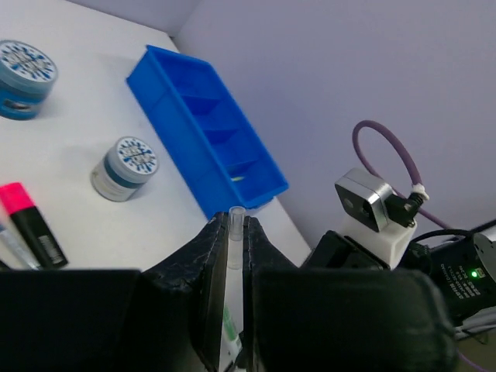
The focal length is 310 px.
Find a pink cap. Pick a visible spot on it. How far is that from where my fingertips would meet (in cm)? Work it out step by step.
Where the fingertips would meet: at (235, 223), depth ≈ 14.9 cm
Pink cap: at (14, 198), depth ≈ 31.4 cm
Ahead = object depth - fingertip depth = 31.4 - 14.9 = 16.5 cm
Right of the fingertips ≈ -23.8 cm
Down from the fingertips ≈ -0.7 cm
Total distance = sqrt(ahead^2 + right^2 + down^2) = sqrt(16.5^2 + (-23.8)^2 + (-0.7)^2) = 29.0 cm
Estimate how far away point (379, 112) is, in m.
0.665
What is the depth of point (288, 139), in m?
0.771
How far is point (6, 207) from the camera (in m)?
0.310
